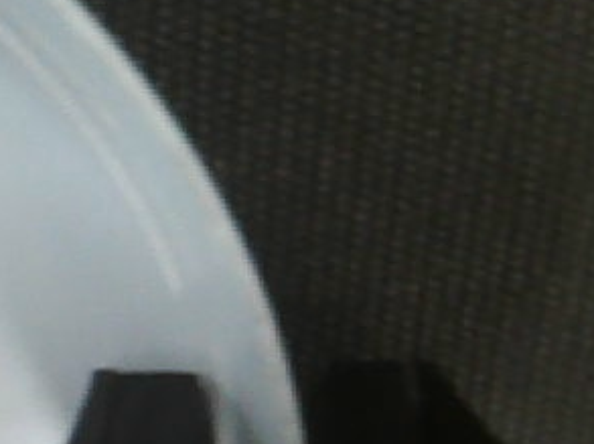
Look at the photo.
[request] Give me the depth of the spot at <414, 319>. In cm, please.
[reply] Approximately 11.7 cm.
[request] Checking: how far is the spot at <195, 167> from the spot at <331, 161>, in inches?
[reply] Just about 0.7 in.
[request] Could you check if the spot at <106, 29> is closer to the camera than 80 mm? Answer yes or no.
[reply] No
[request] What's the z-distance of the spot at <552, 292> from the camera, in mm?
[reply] The depth is 116 mm.
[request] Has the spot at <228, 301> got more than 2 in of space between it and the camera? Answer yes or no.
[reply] Yes
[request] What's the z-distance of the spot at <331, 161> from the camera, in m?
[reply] It's about 0.111 m away.
